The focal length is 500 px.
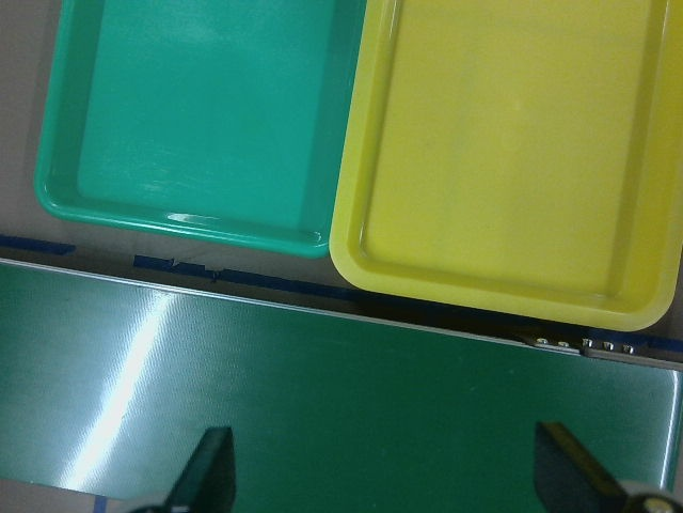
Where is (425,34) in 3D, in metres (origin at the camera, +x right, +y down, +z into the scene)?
(0.066, -0.178, 0.399)

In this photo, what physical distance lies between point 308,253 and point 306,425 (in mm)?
125

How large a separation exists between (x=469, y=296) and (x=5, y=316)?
1.083ft

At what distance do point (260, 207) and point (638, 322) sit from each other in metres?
0.301

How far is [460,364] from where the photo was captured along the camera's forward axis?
0.333 m

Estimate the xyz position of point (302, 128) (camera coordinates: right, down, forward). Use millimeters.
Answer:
(-34, -104, 404)

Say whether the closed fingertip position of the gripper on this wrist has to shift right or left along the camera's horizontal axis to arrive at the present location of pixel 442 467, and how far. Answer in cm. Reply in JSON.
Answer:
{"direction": "right", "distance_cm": 5.5}

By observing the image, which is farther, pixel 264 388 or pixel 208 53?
pixel 208 53

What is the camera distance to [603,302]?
38.2 centimetres

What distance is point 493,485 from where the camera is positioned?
1.091 feet

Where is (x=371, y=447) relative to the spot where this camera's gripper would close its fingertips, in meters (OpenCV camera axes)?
(0.007, 0.071, 0.175)

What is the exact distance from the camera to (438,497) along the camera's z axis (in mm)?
334

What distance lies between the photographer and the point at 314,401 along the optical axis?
1.104 feet

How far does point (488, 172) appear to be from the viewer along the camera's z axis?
39.8 centimetres

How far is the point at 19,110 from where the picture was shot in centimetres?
41.3

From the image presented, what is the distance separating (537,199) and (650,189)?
3.33 inches

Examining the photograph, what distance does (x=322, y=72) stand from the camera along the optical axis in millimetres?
403

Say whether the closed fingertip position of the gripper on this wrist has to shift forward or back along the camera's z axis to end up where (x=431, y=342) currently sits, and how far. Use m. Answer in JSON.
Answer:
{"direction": "forward", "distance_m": 0.173}

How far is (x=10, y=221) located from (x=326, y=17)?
0.312 metres

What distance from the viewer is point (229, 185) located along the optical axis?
406mm

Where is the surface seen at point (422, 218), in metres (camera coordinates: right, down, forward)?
(0.063, -0.031, 0.400)

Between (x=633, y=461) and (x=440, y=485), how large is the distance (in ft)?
0.424

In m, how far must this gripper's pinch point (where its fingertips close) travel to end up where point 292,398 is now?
0.187

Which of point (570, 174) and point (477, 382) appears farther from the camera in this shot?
point (570, 174)

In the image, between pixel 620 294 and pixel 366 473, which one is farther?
pixel 620 294
